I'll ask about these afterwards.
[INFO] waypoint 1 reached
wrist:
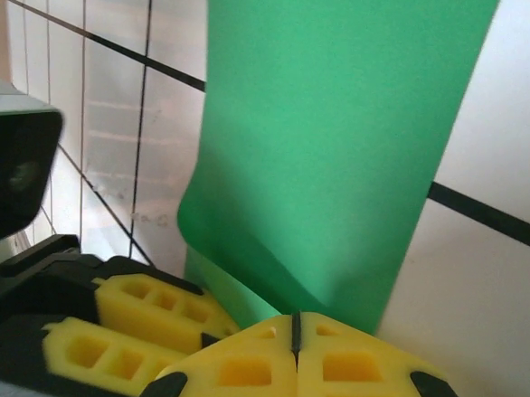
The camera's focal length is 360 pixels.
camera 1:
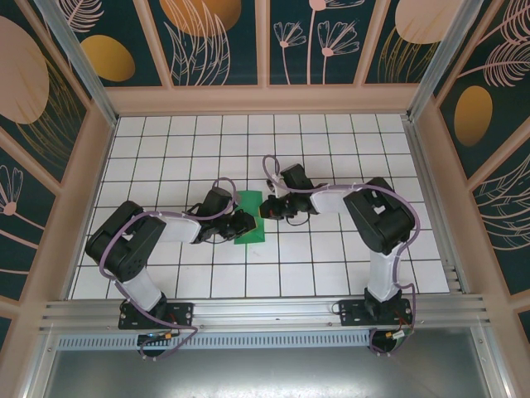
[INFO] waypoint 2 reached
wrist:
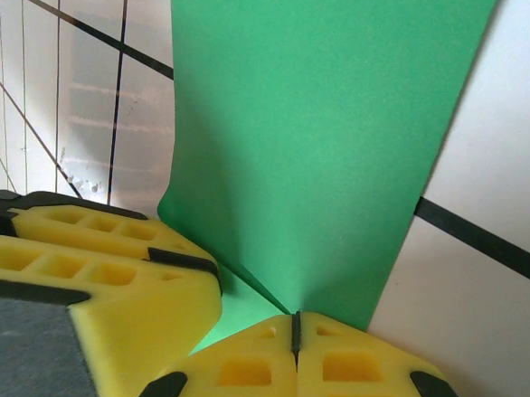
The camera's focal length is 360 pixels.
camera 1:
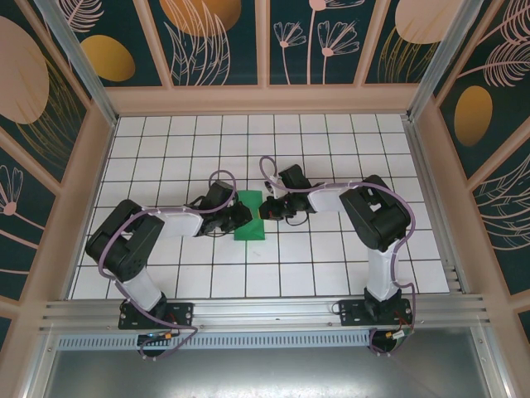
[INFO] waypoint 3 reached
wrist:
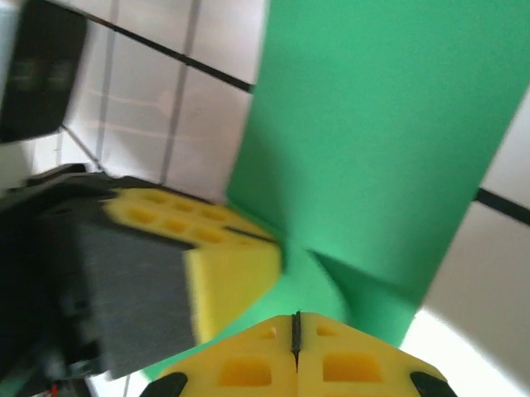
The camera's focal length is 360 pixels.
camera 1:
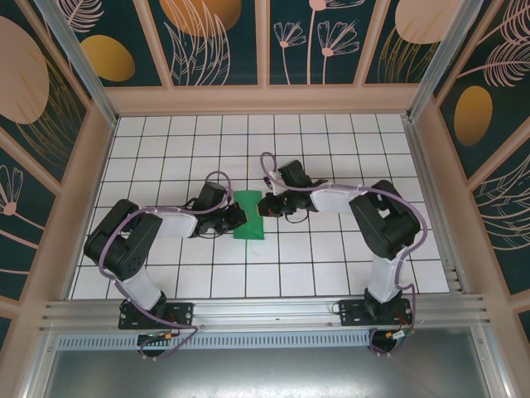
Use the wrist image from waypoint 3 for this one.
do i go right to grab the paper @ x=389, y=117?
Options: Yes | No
Yes
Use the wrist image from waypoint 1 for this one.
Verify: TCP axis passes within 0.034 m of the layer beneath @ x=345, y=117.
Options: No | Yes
No
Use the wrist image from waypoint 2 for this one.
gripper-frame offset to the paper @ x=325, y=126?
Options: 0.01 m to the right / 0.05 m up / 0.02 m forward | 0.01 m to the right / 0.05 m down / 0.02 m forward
0.01 m to the right / 0.05 m up / 0.02 m forward
